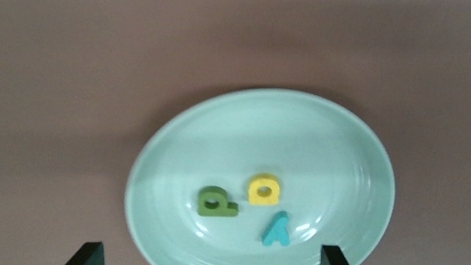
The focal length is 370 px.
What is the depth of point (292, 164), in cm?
28.2
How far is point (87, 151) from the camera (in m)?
0.273
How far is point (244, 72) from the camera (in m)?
0.252
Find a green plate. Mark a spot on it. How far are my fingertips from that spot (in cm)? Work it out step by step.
Where the fingertips would meet: at (215, 253), depth ≈ 16.4 cm
Green plate: at (342, 137), depth ≈ 26.7 cm
Ahead = object depth - fingertip depth = 26.7 - 16.4 = 10.3 cm
Right of the fingertips ≈ 8.5 cm
Down from the fingertips ≈ -4.7 cm
Total distance = √(ahead² + right² + down²) = √(10.3² + 8.5² + (-4.7)²) = 14.2 cm
